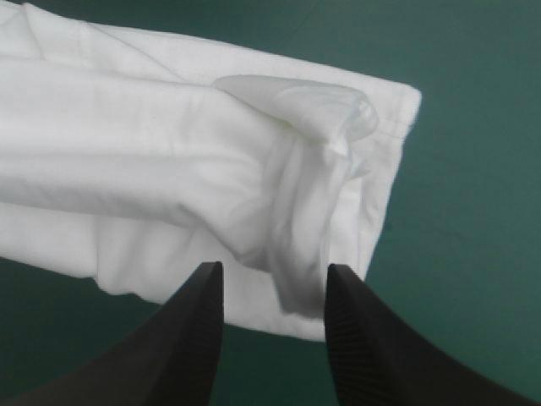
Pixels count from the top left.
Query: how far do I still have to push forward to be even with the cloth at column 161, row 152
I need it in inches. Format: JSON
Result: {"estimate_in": 3.1}
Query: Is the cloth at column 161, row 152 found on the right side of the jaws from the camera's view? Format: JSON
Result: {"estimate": false}
